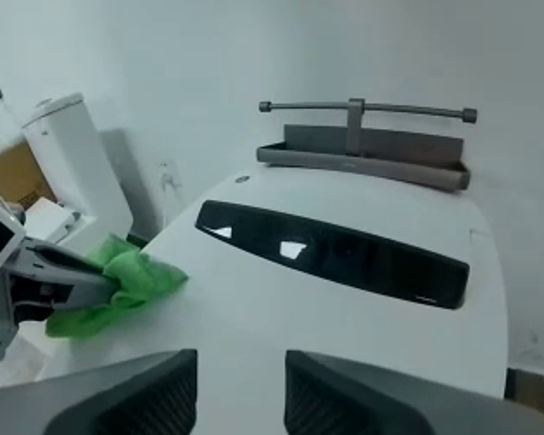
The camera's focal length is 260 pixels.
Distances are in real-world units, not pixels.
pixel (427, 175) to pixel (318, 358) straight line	272 mm.
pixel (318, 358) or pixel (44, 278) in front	Pixel (318, 358).
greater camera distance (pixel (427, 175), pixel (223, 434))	Pixel (427, 175).
